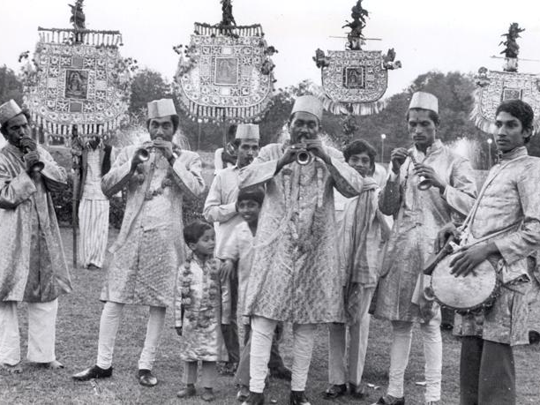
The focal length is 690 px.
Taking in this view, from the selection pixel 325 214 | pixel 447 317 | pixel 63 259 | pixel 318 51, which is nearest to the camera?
pixel 325 214

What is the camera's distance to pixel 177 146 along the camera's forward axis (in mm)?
5883

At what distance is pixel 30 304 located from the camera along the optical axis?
19.2 feet

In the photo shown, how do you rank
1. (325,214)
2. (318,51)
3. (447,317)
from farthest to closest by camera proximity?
(318,51), (447,317), (325,214)

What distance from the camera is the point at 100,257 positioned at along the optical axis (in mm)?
12117

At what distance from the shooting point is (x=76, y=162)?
11.4 m

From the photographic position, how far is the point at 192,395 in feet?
17.4

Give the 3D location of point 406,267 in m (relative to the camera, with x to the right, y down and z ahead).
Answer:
(1.00, 0.48, 5.08)

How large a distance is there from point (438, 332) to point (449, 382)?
4.03 ft

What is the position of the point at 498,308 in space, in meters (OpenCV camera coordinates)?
(1.23, 0.57, 3.73)

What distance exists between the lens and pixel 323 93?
412 inches

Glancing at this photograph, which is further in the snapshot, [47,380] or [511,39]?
[511,39]

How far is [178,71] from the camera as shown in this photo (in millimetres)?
10195

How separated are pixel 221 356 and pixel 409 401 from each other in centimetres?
151

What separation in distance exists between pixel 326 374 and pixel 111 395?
2.00 metres

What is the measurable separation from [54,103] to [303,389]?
7212mm

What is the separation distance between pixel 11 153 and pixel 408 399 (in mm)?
3846

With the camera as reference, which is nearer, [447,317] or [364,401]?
[364,401]

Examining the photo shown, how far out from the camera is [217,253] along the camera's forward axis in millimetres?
6055

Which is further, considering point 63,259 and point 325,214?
point 63,259

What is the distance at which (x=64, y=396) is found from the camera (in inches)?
201

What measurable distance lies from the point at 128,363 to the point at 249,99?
5.07m

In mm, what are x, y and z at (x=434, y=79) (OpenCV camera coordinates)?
(12507, -9322, 52625)
